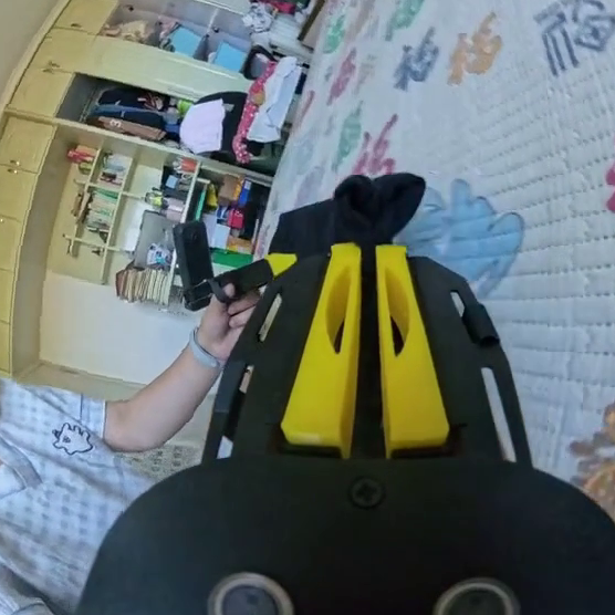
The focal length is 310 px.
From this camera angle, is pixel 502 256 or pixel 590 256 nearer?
pixel 590 256

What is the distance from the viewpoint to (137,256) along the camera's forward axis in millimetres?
2372

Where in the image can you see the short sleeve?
[379, 198]

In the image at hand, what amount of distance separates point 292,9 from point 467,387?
82.27 inches

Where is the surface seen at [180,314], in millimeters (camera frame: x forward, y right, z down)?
(2657, -1107, 88)

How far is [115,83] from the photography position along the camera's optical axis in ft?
5.884

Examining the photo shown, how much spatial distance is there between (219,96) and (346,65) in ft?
4.770

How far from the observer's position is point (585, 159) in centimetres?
9.2

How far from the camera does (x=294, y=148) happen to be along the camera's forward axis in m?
0.713

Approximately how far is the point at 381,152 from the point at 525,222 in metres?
0.196

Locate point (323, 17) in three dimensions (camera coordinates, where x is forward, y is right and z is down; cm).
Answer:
(110.6, 0.9, -141.5)

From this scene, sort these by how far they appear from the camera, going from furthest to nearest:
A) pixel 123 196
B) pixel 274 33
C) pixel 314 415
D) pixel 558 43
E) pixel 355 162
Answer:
pixel 123 196 → pixel 274 33 → pixel 355 162 → pixel 558 43 → pixel 314 415

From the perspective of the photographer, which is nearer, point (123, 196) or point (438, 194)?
point (438, 194)

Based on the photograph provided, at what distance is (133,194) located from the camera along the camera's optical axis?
234.3cm

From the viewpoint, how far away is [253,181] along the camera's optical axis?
2258 millimetres

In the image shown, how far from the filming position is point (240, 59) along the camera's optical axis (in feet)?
6.689

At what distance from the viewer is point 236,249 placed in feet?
8.354

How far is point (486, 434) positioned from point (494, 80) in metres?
0.209
